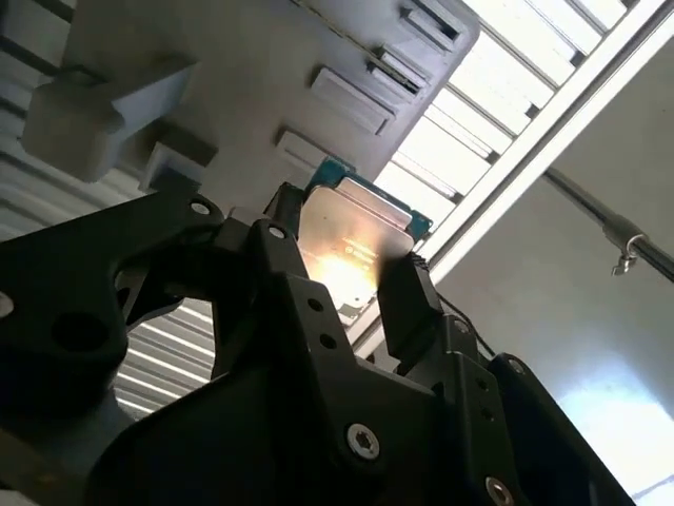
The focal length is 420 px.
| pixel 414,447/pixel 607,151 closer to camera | pixel 414,447 |
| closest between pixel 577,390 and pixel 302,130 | pixel 302,130 |
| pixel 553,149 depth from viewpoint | 30.5 centimetres |
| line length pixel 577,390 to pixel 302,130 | 184.0 centimetres |
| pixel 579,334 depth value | 151.7 centimetres |
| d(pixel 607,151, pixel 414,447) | 135.2 centimetres |
